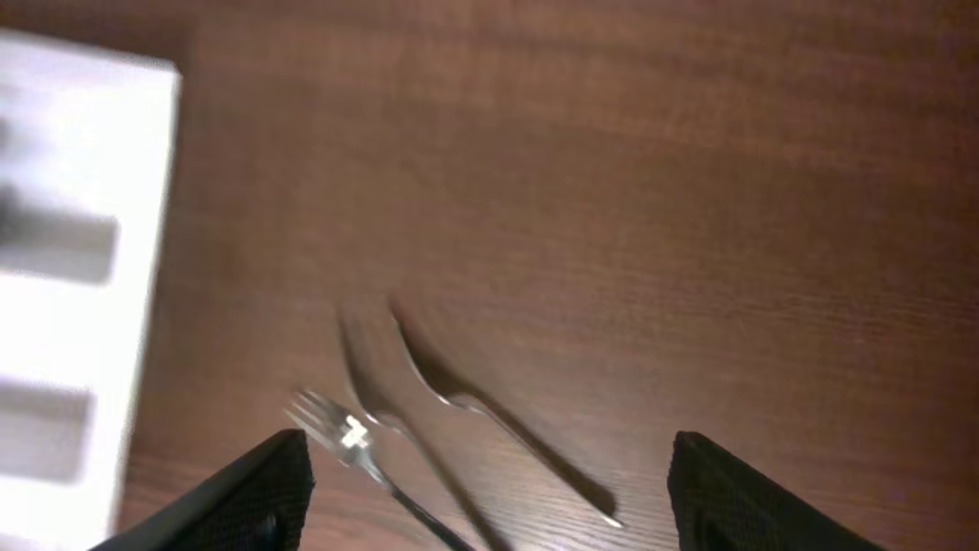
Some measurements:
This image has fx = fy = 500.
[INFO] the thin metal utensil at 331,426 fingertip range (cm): 23.8
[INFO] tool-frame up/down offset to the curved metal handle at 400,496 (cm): down: 18.2
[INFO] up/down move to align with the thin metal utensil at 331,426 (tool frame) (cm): down: 14.1
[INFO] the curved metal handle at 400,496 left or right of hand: left
